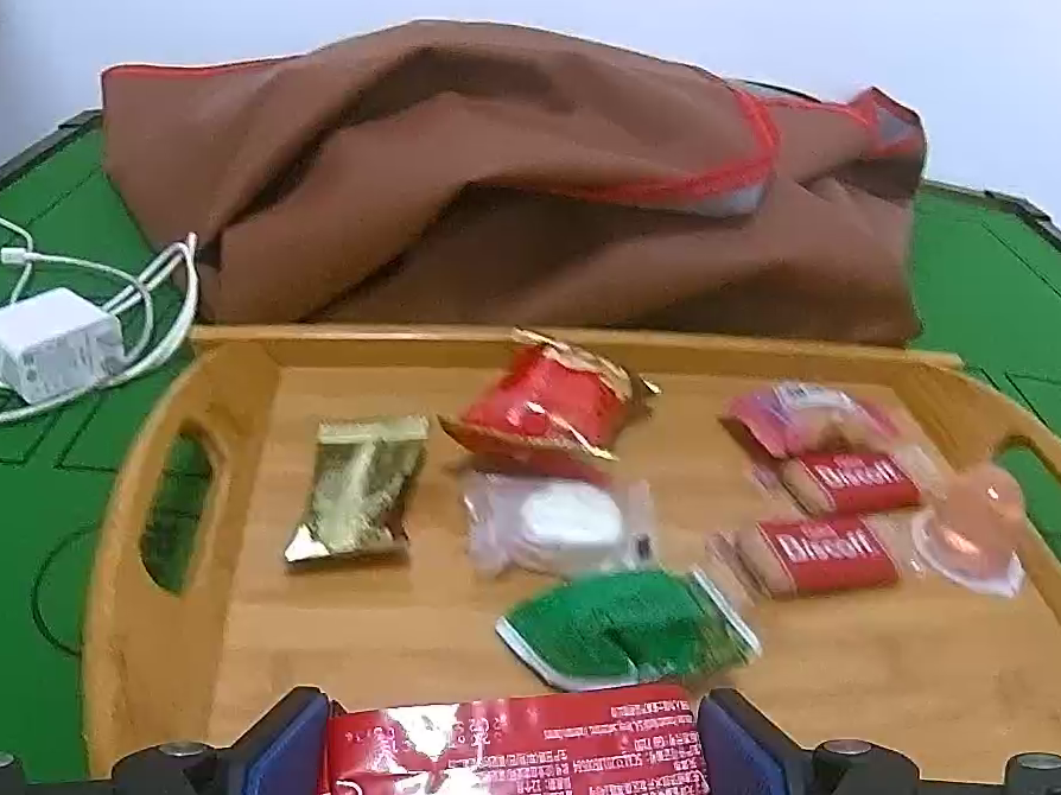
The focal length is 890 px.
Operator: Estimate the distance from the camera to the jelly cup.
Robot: 0.30 metres
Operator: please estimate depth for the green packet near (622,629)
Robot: 0.24 metres
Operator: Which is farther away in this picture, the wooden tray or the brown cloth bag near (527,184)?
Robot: the brown cloth bag
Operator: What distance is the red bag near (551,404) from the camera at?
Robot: 0.31 metres
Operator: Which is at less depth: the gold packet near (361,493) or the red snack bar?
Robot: the red snack bar
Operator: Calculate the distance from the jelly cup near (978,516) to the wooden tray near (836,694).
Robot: 0.10 metres
